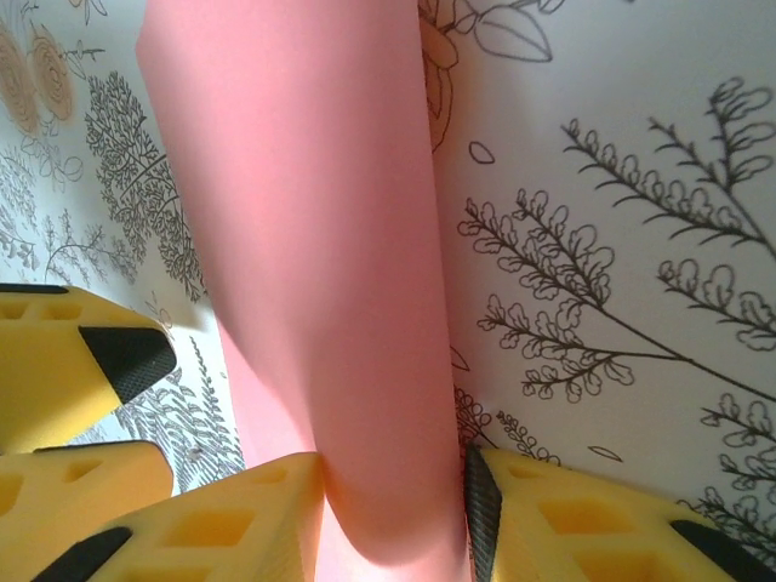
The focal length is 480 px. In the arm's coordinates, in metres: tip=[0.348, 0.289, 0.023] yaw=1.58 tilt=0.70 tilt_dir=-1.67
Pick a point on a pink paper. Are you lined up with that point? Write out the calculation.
Pink paper: pixel (289, 106)
Going straight down, the gripper lands at: (397, 471)
Gap right in the image ≈ -0.016 m
Gap up in the image ≈ 0.067 m
Image right, in the arm's axes = (cos(yaw), sin(yaw)) = (cos(1.58), sin(1.58)) = (-0.009, 1.000)
Image up, in the arm's axes = (-sin(yaw), cos(yaw)) = (-1.000, -0.009)
Move = gap right · image right + gap up · image up = -0.016 · (-0.009, 1.000) + 0.067 · (-1.000, -0.009) = (-0.067, -0.017) m
Target = tip + move = (0.348, 0.289) + (-0.067, -0.017) = (0.281, 0.272) m
Length of the move = √((-0.067)² + (-0.017)²) = 0.069 m
Lined up (within 0.02 m)? 0.069 ≥ 0.02, so no
